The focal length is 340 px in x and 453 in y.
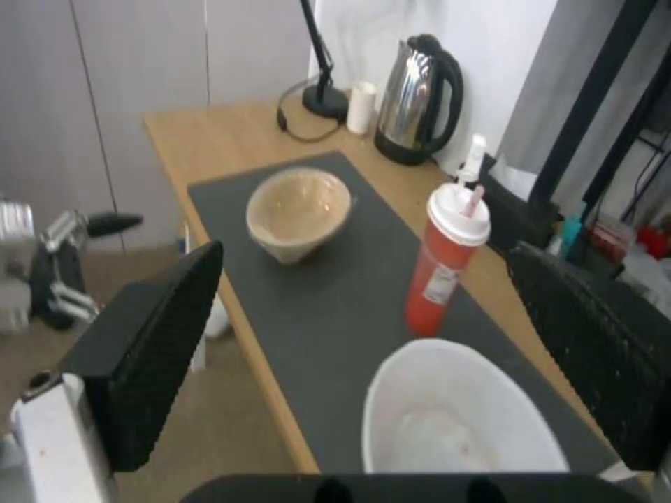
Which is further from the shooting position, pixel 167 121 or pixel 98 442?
pixel 167 121

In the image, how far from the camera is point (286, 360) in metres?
0.494

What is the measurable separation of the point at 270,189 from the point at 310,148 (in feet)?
0.947

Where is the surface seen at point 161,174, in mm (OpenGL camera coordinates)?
(-766, 250, -1473)

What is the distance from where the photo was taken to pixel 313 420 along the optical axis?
1.474 feet

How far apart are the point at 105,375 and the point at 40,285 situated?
37.2cm

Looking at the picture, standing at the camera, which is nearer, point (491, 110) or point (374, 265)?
point (374, 265)

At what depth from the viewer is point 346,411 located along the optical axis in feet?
1.524

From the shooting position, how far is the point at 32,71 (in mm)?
1098

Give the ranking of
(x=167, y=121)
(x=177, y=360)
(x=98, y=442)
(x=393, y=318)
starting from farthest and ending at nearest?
1. (x=167, y=121)
2. (x=393, y=318)
3. (x=177, y=360)
4. (x=98, y=442)

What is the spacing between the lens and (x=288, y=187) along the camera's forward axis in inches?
25.64

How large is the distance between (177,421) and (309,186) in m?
0.888

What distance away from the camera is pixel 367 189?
81.6cm

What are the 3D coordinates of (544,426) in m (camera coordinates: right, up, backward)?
(0.249, -0.159, -0.402)

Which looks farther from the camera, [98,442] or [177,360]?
[177,360]

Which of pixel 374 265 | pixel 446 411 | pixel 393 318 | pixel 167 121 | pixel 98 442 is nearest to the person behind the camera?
pixel 98 442

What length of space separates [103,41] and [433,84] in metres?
1.097

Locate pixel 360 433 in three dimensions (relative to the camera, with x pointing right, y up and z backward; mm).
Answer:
(31, -184, -451)

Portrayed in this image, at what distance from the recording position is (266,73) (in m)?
1.392

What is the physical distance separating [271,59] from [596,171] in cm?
125.6

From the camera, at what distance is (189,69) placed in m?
1.286

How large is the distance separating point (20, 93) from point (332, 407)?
52.90 inches

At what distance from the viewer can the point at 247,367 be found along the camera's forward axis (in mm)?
1331
